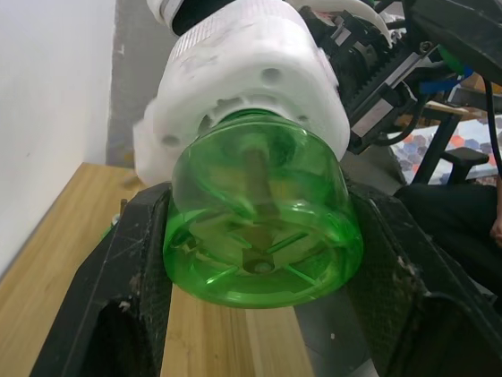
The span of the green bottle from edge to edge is 39 millimeters.
